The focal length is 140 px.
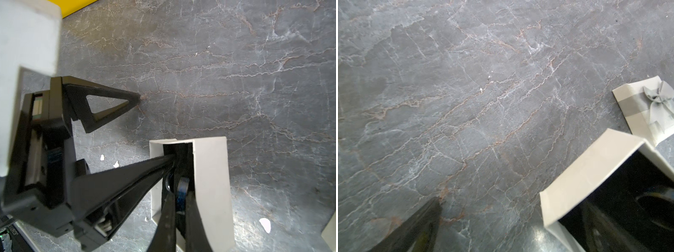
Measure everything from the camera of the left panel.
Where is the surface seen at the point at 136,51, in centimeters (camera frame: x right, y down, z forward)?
(-4.4, -10.0, 20.5)

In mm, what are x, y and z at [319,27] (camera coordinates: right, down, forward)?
(135, -82, 115)

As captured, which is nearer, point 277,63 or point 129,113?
point 277,63

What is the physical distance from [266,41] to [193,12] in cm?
9.1

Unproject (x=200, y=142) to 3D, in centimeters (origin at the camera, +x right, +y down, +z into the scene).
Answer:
(2.0, 0.9, 8.6)

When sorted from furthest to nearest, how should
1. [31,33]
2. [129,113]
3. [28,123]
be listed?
1. [129,113]
2. [28,123]
3. [31,33]

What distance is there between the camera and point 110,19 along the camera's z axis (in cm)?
23.2

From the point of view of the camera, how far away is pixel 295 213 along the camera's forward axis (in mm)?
119

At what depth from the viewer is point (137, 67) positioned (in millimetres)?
203

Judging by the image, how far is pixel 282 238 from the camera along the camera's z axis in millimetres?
123

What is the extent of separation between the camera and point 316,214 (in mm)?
113

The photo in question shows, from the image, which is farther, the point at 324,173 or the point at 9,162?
the point at 324,173

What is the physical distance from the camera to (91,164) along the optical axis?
236mm

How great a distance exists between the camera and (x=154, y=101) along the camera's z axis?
0.618ft

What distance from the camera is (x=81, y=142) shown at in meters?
0.249

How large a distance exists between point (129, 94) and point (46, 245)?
30.7 cm

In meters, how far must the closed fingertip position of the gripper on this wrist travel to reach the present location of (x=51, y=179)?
0.088

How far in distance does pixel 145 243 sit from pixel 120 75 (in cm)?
21.5

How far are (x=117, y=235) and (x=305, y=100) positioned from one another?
266 mm

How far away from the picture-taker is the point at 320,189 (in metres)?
0.112

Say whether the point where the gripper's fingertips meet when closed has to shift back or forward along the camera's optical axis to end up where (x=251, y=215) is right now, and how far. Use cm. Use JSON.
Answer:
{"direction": "forward", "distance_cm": 3.9}

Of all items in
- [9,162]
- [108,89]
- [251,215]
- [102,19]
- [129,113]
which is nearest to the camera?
[9,162]

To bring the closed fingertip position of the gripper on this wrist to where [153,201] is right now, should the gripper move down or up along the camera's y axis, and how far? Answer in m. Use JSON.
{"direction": "down", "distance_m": 0.028}

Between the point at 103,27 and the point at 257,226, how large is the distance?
0.325 m

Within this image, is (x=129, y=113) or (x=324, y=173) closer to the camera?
(x=324, y=173)

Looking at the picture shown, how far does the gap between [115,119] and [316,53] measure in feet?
0.779

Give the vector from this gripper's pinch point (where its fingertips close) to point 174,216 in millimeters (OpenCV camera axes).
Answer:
(-4, -4, -21)
